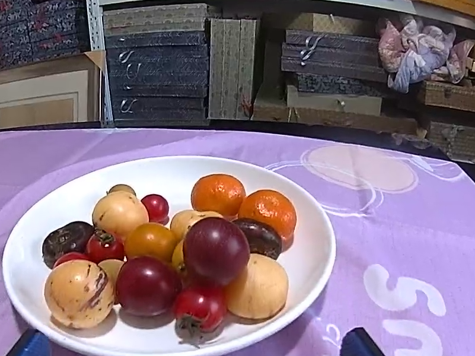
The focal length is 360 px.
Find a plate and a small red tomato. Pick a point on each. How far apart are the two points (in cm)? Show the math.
Plate: at (126, 338), depth: about 22.3 cm
Small red tomato: at (102, 247), depth: about 26.2 cm
Offset in the image plane: about 6.2 cm
Depth offset = 26.2 - 22.3 = 3.9 cm
Distance = sqrt(offset in the image plane^2 + depth offset^2) = sqrt(6.2^2 + 3.9^2) = 7.3 cm
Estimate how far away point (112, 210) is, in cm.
28.3
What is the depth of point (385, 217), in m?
0.34
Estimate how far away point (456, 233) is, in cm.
31.5
